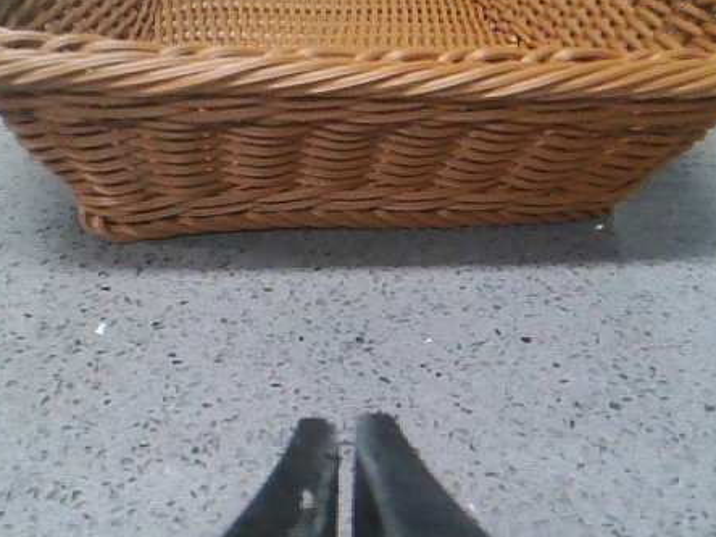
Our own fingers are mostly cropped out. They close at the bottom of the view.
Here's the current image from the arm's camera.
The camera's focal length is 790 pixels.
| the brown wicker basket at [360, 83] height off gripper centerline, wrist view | Up 50 millimeters. |
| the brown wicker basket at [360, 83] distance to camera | 191 millimeters. |
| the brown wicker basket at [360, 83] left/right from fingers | Right 6 millimeters. |
